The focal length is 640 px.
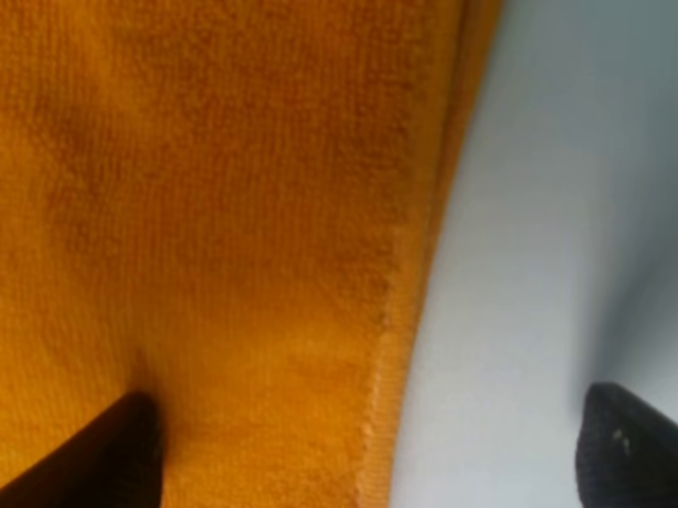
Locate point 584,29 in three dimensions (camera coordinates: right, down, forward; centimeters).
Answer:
(3.7, -3.6, 10.1)

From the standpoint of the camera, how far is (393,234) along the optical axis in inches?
4.19

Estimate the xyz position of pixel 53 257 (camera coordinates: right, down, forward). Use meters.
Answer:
(-0.049, 0.000, 0.108)

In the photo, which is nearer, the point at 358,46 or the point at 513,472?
the point at 358,46

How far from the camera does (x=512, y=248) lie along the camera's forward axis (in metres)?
0.112

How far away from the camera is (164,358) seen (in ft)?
0.372

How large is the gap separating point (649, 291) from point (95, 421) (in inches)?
3.82

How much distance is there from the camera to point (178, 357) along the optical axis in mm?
113

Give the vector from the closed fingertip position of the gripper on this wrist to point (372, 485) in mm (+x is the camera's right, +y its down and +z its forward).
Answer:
(2, 13, -3)

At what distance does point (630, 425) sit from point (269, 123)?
0.074 m

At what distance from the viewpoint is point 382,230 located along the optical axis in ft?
0.347

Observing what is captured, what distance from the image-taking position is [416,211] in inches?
4.18

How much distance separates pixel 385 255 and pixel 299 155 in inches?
0.86

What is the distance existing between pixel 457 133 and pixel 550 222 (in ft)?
0.075

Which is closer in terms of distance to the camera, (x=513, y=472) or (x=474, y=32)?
(x=474, y=32)

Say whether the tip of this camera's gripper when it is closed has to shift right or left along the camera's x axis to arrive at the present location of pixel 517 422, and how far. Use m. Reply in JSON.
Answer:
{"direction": "right", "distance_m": 0.030}

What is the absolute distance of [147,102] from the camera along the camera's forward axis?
0.102 m

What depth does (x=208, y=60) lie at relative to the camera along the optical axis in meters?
0.100

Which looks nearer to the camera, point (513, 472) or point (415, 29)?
point (415, 29)

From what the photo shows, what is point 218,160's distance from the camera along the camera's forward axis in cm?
10.3

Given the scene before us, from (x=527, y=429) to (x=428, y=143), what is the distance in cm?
5.9

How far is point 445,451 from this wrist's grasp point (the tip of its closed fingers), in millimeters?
18

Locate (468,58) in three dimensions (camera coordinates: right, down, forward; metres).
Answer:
(0.019, -0.031, 0.101)
